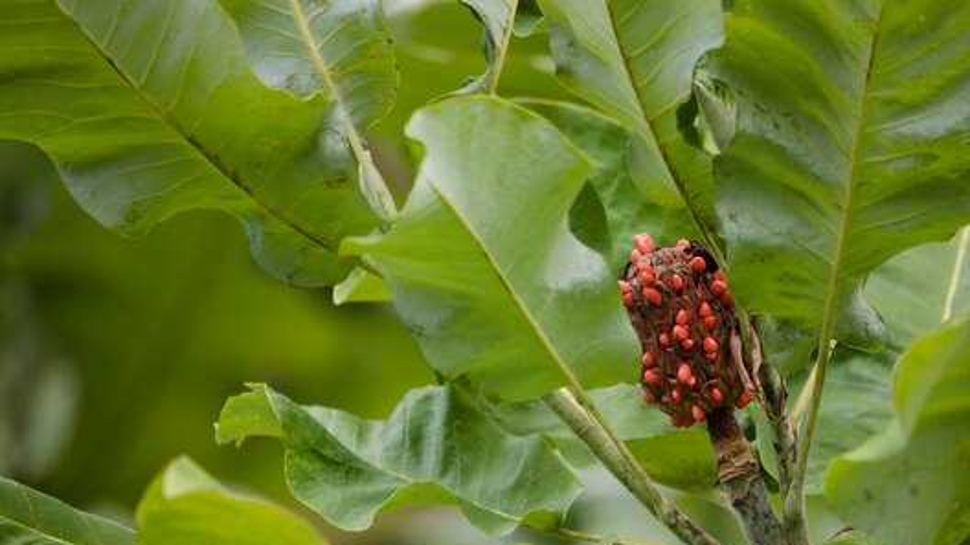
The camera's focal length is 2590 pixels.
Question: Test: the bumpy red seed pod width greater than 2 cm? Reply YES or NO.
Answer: YES

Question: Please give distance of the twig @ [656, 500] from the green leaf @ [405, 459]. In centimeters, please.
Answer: 16.7 cm

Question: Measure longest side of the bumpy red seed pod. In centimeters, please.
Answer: 8.1 cm

